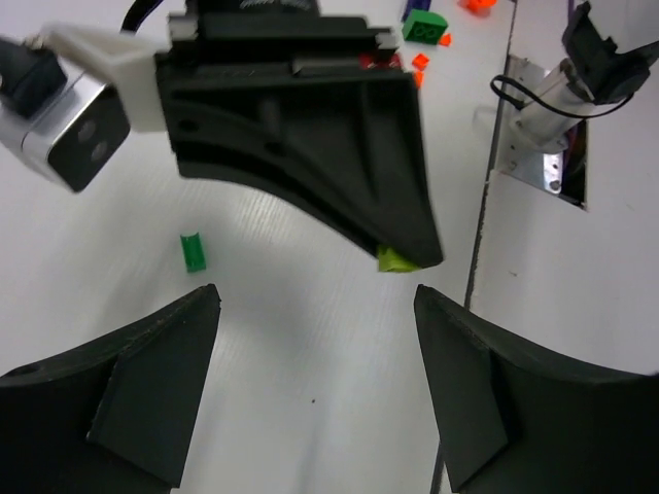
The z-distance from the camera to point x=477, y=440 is 3.5 inches.
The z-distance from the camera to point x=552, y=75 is 17.8 inches.
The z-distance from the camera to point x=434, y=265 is 6.8 inches.
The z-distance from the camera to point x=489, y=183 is 18.1 inches.
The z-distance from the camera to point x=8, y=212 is 12.6 inches.
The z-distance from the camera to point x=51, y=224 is 12.8 inches.
